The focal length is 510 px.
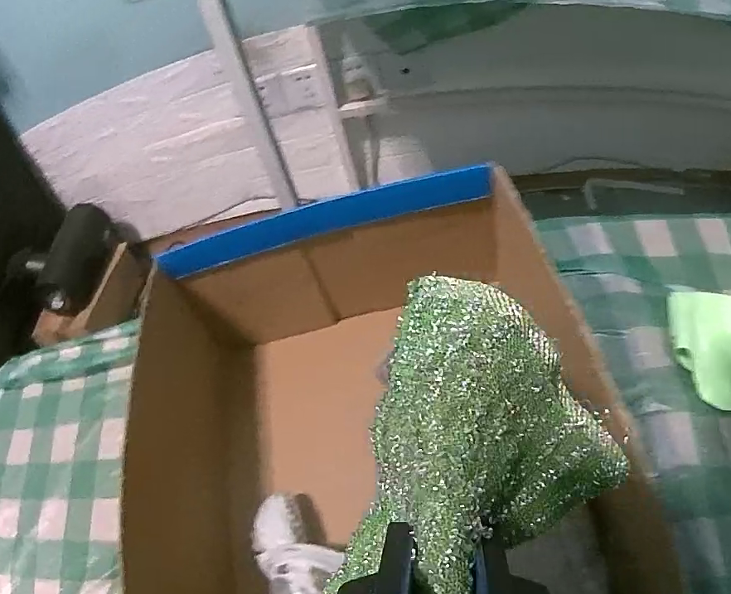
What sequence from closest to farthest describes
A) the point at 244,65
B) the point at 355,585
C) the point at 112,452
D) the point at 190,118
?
the point at 355,585, the point at 112,452, the point at 244,65, the point at 190,118

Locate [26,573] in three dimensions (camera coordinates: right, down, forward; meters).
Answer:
(-0.294, 0.203, 0.307)

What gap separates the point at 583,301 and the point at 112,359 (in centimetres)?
39.3

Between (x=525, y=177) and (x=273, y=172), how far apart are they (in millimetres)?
600

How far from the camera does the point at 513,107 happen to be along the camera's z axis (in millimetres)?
854

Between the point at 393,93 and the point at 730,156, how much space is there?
0.703 metres

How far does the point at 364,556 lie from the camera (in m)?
0.118

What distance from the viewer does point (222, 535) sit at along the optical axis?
0.285 meters

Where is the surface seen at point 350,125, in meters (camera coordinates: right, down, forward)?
(-0.035, -0.316, 0.898)

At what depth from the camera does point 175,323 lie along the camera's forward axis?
32.0cm

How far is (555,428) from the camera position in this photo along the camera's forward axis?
4.70 inches

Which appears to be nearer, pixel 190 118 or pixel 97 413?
pixel 97 413

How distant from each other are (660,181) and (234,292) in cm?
94.7

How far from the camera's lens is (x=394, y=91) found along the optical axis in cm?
84.7

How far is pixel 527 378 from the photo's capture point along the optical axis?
12.1 cm

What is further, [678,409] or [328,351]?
[328,351]

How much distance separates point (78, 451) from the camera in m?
0.377

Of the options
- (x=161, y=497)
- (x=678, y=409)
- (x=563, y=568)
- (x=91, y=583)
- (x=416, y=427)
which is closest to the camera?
(x=416, y=427)

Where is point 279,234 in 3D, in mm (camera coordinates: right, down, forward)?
(-54, -41, 317)

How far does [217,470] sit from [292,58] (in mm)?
722

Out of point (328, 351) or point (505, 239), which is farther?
point (328, 351)

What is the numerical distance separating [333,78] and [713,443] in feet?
2.562

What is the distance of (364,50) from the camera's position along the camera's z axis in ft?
2.587
